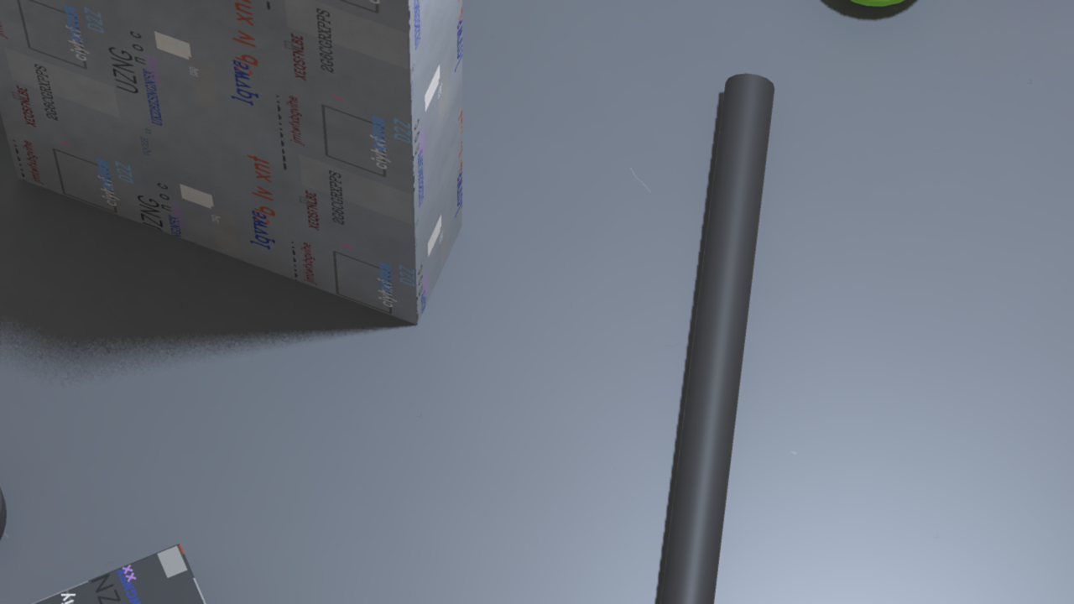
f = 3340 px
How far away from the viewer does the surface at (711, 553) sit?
It's about 5.1 feet away.

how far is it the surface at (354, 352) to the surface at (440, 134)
I get 0.5 feet.

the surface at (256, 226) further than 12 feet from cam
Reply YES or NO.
NO

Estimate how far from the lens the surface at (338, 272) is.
It's about 5.3 feet away.

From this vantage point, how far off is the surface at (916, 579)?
5.2 feet.

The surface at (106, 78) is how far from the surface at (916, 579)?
I get 1.5 feet.

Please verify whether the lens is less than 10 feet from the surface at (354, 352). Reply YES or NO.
YES

